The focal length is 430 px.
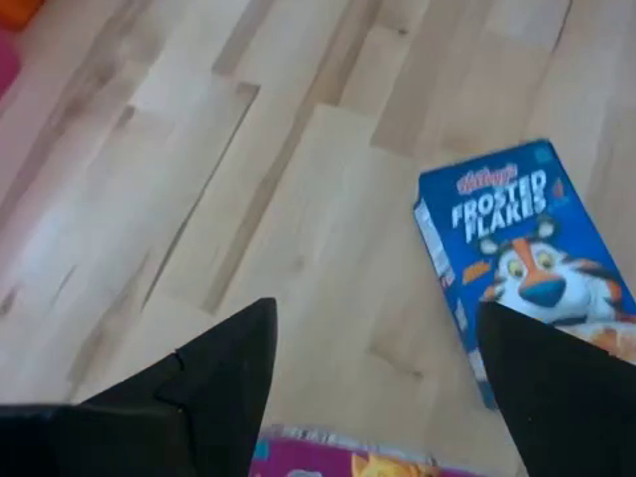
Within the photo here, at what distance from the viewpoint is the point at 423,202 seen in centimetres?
21.9

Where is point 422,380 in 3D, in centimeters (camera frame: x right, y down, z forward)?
(5.5, 7.5, 22.4)

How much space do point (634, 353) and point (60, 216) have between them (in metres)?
0.331

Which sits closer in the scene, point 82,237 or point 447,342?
point 447,342

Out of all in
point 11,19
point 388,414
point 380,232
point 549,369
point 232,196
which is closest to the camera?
point 549,369

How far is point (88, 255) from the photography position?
276mm

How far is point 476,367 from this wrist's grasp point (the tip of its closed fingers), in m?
0.123

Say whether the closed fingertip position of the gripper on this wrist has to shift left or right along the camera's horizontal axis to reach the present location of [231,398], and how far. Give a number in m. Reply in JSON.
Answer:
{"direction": "left", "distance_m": 0.031}

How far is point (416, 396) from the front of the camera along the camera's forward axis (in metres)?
0.221

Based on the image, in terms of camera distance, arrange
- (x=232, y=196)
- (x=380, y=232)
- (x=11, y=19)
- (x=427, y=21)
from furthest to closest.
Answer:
(x=11, y=19) > (x=427, y=21) > (x=232, y=196) > (x=380, y=232)

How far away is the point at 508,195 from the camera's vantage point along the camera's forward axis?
21.1cm

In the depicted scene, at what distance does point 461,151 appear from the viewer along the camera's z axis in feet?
0.872

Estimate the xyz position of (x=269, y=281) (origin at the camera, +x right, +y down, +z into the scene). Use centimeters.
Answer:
(-2.8, 2.5, 25.4)

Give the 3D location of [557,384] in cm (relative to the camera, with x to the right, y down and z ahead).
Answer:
(4.2, 2.5, 7.2)

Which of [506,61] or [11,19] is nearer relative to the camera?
[506,61]

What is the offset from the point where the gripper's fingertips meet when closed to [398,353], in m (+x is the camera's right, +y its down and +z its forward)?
(0.028, 0.042, 0.122)

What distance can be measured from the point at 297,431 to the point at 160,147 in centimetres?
20.2

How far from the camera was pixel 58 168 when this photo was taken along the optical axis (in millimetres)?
302

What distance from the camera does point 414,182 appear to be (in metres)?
0.263

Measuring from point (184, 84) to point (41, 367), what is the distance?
20.6cm

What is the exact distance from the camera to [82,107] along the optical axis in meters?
0.318

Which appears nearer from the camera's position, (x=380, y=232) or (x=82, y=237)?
(x=380, y=232)

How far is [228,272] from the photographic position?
25.9 centimetres

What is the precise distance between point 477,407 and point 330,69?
234mm

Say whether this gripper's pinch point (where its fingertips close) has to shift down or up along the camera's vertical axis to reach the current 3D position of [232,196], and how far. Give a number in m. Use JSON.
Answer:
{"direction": "up", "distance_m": 0.047}

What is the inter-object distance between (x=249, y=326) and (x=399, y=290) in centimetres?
16.5

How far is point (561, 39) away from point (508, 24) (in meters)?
0.037
